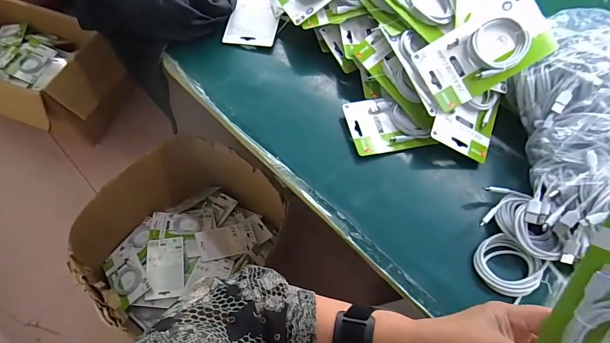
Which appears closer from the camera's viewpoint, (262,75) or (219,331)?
(219,331)

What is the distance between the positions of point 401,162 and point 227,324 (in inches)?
15.09

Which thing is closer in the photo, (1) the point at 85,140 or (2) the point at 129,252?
(2) the point at 129,252

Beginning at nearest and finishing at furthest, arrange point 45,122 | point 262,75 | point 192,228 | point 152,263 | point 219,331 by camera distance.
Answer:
point 219,331, point 262,75, point 152,263, point 192,228, point 45,122

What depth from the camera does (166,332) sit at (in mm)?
252

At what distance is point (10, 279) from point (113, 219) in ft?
2.027

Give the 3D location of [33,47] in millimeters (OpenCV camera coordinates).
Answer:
(-1073, -489, 1310)

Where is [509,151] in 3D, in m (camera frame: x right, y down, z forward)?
(0.328, -0.029, 0.595)

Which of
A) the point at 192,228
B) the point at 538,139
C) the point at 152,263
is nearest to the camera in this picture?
the point at 538,139

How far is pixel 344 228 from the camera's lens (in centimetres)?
50.4

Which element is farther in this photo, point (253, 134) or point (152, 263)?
point (152, 263)

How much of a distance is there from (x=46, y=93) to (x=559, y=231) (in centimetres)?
140.8

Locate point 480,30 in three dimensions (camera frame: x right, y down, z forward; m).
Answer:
(0.251, -0.202, 0.537)

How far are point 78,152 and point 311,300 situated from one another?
1434 millimetres

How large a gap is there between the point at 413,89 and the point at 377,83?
73 mm

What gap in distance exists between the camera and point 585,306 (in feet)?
0.898

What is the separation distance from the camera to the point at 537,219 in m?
0.482

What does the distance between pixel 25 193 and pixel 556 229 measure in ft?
5.427

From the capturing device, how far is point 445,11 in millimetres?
593

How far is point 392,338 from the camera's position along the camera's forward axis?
1.011 feet

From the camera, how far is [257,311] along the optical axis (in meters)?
0.323

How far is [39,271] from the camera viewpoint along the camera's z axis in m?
1.168

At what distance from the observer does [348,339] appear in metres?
0.310
